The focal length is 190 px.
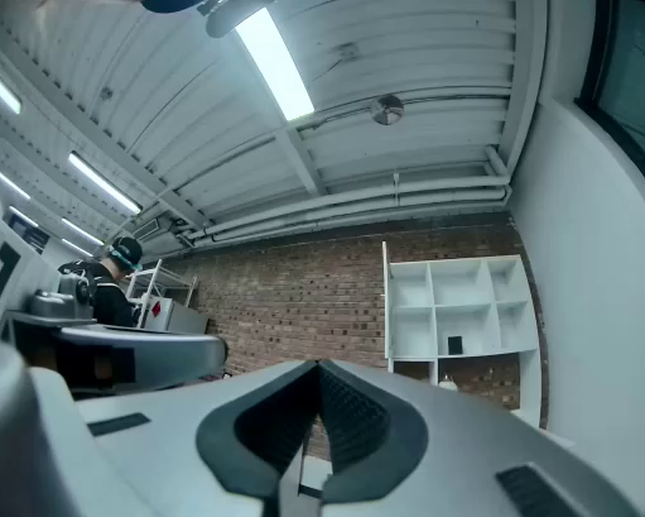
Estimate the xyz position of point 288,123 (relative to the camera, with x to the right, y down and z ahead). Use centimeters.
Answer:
(-25.6, -102.1, 127.0)

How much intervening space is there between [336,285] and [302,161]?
44.83 inches

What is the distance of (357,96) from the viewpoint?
3.874 feet

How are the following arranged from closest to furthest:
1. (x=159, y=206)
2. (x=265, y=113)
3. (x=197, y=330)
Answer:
1. (x=265, y=113)
2. (x=197, y=330)
3. (x=159, y=206)

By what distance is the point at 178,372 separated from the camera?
0.277 feet

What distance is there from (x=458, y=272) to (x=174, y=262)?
424.1cm

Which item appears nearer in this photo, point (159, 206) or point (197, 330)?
point (197, 330)

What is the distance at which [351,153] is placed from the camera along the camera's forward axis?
5.403ft

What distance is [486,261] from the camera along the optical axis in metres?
1.076

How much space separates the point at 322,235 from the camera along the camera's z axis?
2.085 metres

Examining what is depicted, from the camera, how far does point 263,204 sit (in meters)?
2.321

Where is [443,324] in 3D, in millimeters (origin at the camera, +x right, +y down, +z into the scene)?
(894, 476, 1215)

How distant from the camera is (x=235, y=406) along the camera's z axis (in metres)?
0.055

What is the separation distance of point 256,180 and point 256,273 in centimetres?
106.8

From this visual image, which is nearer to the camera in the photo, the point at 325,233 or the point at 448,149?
the point at 448,149

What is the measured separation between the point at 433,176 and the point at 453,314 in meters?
1.283

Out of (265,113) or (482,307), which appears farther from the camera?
(265,113)

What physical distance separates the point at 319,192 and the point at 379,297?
3.813ft

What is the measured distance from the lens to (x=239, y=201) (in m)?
2.333

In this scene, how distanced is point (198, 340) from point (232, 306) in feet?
7.355

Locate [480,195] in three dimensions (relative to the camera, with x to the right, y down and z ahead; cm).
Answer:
(133.0, -55.1, 130.7)

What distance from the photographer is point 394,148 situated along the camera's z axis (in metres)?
1.533

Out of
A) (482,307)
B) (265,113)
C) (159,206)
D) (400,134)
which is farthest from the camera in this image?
(159,206)
